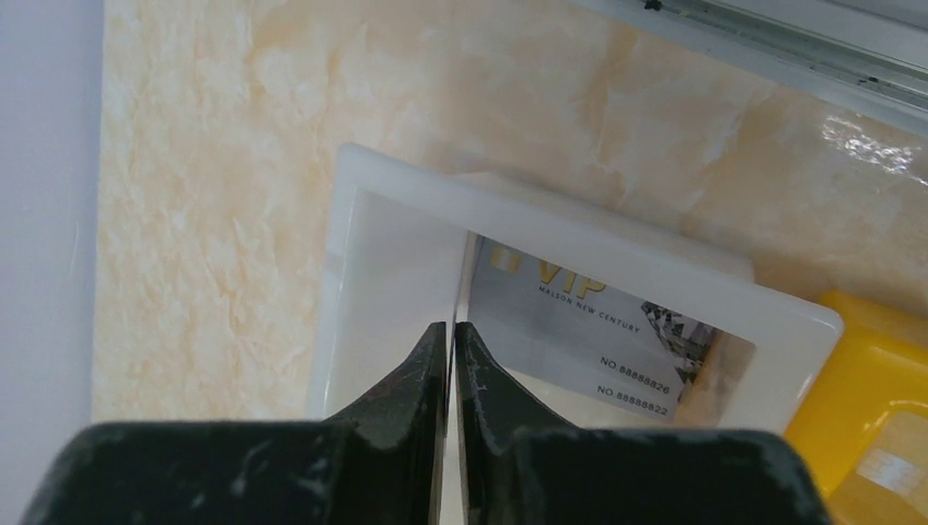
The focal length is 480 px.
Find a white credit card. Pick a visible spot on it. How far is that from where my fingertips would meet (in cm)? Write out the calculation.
Where the fingertips would meet: at (451, 331), depth ≈ 14.9 cm
White credit card: at (568, 330), depth ≈ 17.9 cm
Forward = object depth - fingertip depth = 17.9 - 14.9 = 3.0 cm
Right of the fingertips ≈ 4.3 cm
Down from the fingertips ≈ 0.4 cm
Straight-line distance = √(forward² + right² + down²) = √(3.0² + 4.3² + 0.4²) = 5.3 cm
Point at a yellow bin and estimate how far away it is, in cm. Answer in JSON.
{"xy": [858, 427], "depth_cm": 8.8}
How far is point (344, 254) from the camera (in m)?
0.138
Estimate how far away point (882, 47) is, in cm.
14.3
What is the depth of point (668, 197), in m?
0.164
